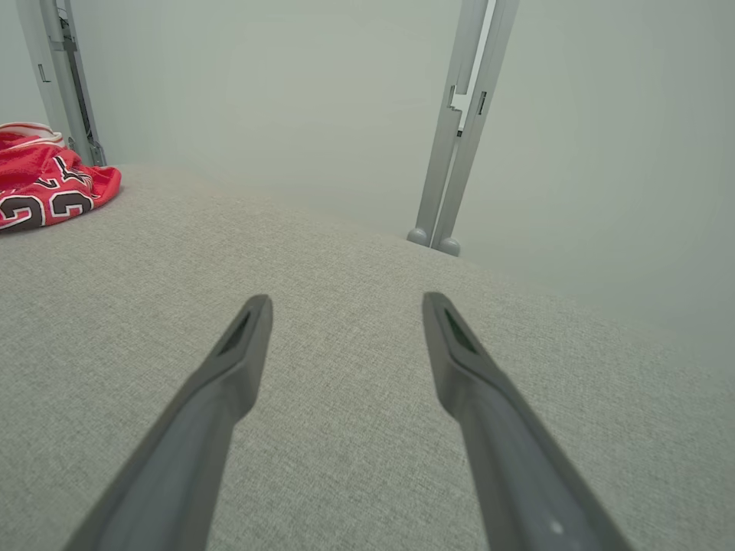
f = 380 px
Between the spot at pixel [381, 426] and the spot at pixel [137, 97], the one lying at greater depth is the spot at pixel [137, 97].
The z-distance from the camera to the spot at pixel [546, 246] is 0.693 meters.
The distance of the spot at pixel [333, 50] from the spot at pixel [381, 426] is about 0.691 meters.
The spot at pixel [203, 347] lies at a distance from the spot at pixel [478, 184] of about 0.581 meters.
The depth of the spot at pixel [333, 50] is 0.687 meters.
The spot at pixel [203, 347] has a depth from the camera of 0.245 meters.
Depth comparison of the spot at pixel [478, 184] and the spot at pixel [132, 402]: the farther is the spot at pixel [478, 184].
